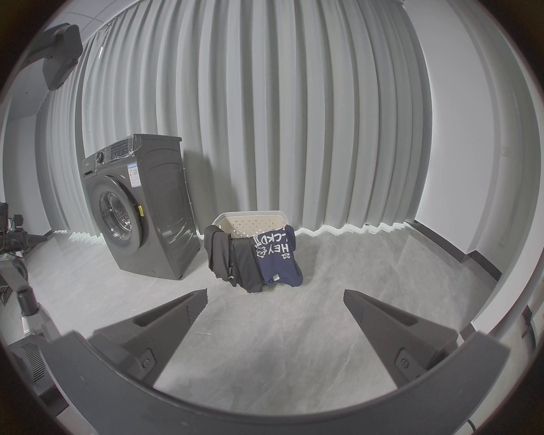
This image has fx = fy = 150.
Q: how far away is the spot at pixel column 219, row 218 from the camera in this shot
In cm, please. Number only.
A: 80.4
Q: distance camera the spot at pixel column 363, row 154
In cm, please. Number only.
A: 103.8
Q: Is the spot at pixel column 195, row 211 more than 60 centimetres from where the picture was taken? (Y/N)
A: Y
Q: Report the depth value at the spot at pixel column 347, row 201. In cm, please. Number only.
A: 118.6
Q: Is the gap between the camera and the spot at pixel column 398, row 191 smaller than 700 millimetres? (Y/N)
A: N
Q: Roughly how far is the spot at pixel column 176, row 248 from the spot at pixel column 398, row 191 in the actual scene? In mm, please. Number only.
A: 1883
